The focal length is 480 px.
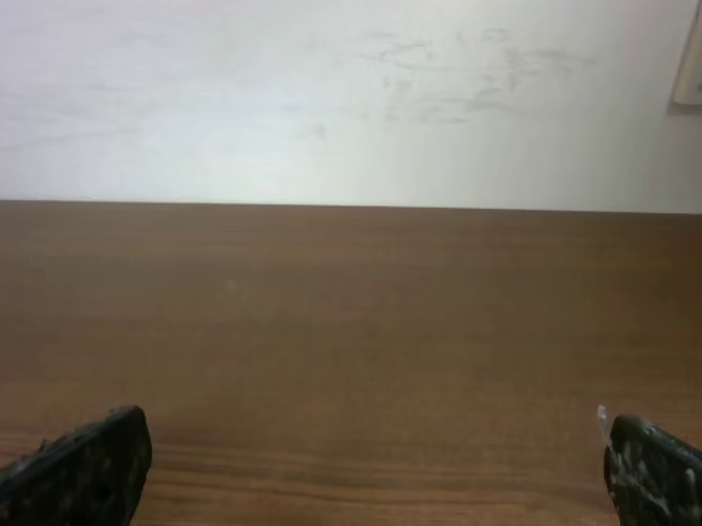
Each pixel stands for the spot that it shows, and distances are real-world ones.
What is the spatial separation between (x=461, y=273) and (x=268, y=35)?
0.34 meters

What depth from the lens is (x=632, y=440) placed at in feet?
0.27

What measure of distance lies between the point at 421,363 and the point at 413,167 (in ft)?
1.02

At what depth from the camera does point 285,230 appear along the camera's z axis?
1.876ft

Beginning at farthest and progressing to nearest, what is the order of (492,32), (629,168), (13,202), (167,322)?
1. (13,202)
2. (629,168)
3. (492,32)
4. (167,322)

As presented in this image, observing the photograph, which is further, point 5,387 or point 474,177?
point 474,177

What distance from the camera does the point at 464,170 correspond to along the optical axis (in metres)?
0.60

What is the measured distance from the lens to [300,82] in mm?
564

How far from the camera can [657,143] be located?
1.841 feet

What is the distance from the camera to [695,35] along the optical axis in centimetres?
50.0

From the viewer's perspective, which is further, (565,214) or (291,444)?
(565,214)

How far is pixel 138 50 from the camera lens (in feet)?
1.84

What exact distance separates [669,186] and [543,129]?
0.19 meters

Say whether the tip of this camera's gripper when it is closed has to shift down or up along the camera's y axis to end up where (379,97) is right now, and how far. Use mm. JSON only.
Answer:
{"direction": "up", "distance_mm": 232}

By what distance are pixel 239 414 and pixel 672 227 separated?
0.55m

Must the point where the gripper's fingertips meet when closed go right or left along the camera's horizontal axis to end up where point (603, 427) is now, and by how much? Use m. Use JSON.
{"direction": "right", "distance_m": 0.161}

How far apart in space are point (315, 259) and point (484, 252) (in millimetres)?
185

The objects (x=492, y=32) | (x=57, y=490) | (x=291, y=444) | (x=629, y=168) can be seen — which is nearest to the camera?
(x=57, y=490)

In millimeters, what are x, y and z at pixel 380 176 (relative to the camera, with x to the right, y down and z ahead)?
(40, -112, 611)

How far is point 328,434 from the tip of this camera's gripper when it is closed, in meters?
0.23

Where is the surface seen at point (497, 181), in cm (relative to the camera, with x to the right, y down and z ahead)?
(19.0, -10.5, 60.1)

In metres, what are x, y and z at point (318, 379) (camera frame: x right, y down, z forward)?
(-0.023, 0.085, 0.351)

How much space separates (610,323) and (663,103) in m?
0.32

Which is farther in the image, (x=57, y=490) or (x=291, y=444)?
(x=291, y=444)

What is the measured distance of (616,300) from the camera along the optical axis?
0.43 metres

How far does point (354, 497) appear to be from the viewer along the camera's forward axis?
0.27 m

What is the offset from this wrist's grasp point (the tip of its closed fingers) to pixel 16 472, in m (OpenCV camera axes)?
(-0.052, -0.006, -0.027)
